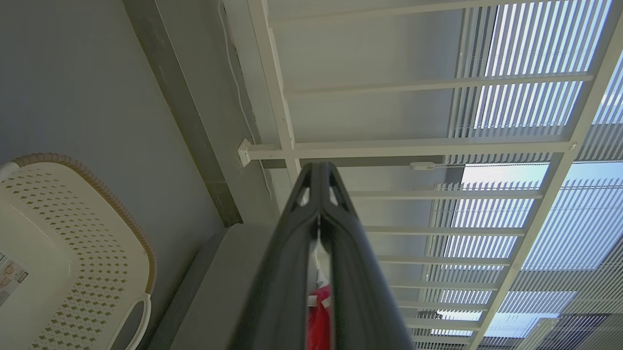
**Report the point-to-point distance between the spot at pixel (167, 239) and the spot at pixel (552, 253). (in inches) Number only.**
63.5

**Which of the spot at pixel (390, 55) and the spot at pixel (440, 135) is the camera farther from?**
spot at pixel (440, 135)

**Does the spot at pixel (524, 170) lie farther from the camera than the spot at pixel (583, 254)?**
Nope

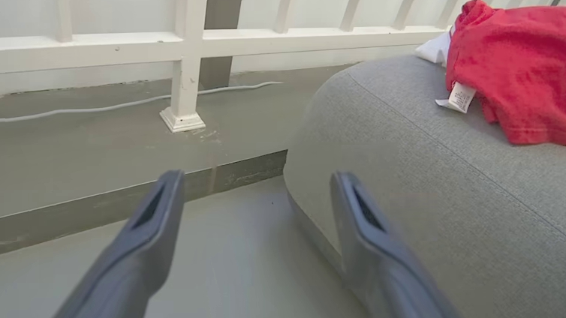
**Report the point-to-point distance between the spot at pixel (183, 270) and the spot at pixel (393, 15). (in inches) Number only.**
38.4

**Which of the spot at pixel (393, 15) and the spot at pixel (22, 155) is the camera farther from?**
spot at pixel (393, 15)

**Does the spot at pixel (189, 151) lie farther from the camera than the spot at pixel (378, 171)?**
Yep

